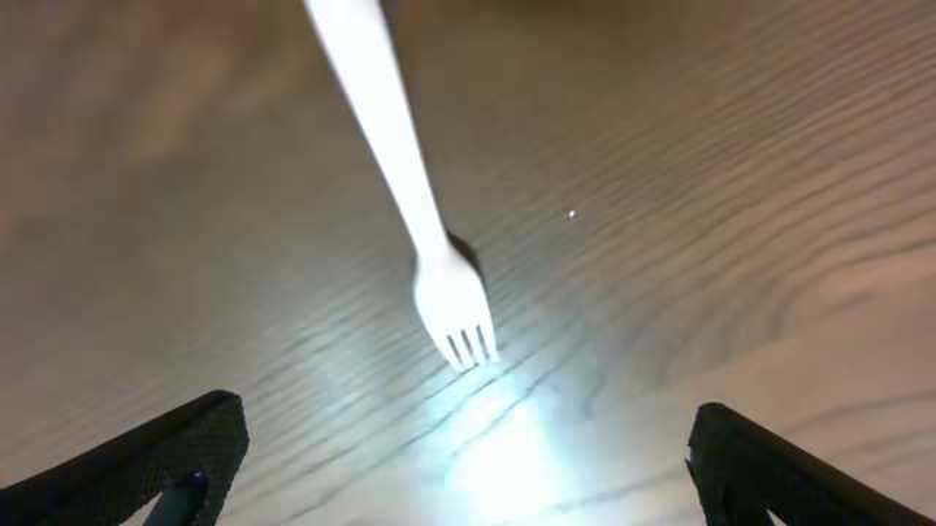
Aligning the TCP with the white fork requires a shift to the left.
Counting only the direction the gripper points, the white fork is ahead of the jaw tips by 11 cm.
